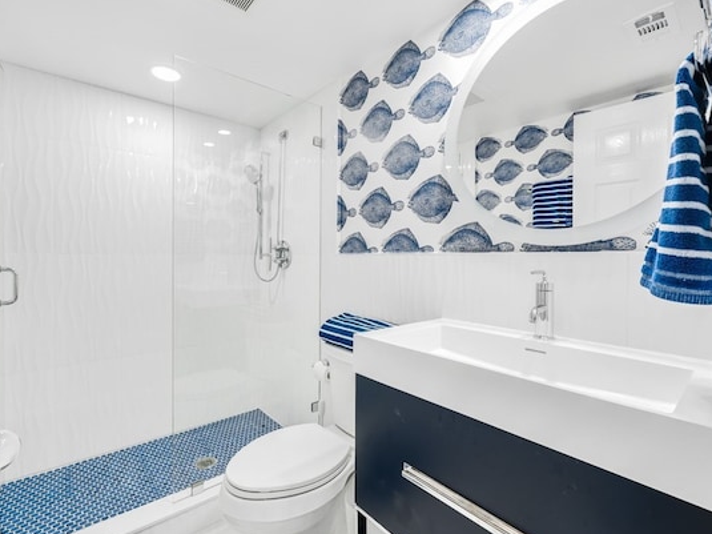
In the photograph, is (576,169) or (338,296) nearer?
(576,169)

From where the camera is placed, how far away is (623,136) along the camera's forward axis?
1.12 meters

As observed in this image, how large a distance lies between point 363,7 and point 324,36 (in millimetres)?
259

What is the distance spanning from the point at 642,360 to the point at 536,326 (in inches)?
11.3

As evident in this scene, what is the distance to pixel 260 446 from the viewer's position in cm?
149

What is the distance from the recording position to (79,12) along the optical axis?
1.48m

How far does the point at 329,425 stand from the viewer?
191 centimetres

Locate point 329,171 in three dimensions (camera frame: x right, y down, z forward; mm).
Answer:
(-165, -570, 2154)

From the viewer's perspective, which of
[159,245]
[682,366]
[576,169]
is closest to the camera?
[682,366]

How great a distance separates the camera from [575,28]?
1.21 meters

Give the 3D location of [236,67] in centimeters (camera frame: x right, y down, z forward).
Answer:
(-67, -110, 196)

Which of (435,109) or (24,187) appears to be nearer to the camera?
(435,109)

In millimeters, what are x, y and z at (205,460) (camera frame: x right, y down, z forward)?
(-771, 982, 1834)

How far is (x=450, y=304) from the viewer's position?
1.54 m

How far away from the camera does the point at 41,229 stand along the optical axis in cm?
195

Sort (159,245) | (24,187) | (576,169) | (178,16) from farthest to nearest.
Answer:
(159,245) → (24,187) → (178,16) → (576,169)

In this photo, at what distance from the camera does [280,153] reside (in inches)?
85.2

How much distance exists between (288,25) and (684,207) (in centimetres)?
161

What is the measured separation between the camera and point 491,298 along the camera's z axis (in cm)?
141

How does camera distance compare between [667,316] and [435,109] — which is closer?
[667,316]

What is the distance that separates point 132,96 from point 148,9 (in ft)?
3.01

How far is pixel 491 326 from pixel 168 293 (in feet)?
6.54

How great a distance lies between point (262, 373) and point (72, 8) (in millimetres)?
2000
